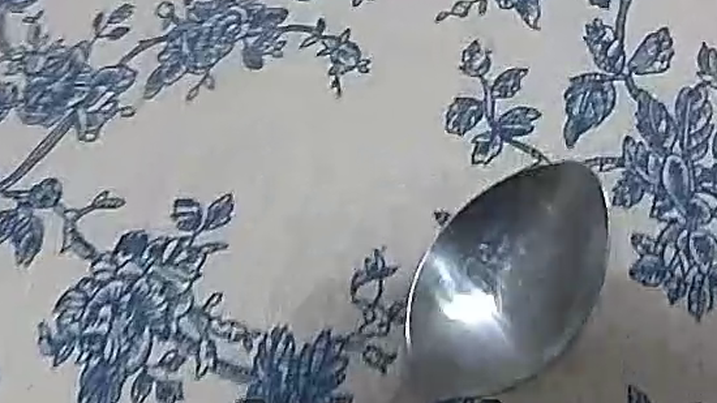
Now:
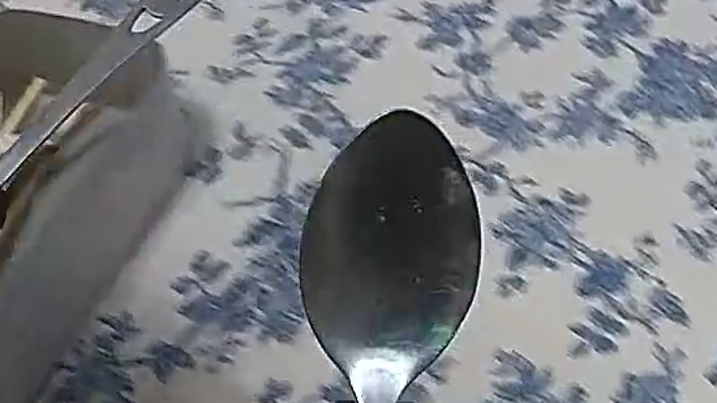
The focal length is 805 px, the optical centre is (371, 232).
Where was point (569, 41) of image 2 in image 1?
out of view
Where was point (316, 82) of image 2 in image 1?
out of view
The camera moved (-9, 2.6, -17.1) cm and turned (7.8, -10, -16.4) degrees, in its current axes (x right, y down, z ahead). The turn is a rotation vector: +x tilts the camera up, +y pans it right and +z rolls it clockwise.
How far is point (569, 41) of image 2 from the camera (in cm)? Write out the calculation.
Match in image 1: out of view, so can't triangulate
Estimated depth: about 38.8 cm
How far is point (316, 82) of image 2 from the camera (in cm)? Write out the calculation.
Match in image 1: out of view, so can't triangulate
Estimated depth: about 37.5 cm
